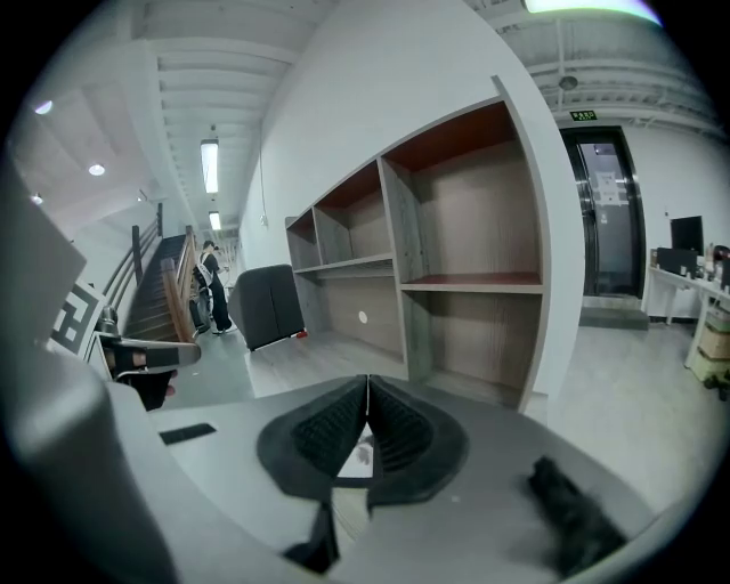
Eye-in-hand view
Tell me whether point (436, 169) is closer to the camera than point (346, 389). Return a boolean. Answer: False
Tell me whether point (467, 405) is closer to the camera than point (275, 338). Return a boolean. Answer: True
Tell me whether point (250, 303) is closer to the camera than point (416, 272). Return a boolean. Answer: False
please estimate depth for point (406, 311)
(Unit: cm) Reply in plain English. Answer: The estimated depth of point (406, 311) from the camera is 36.8 cm.
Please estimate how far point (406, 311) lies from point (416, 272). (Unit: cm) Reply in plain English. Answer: The vector from point (406, 311) to point (416, 272) has a length of 9.6 cm.
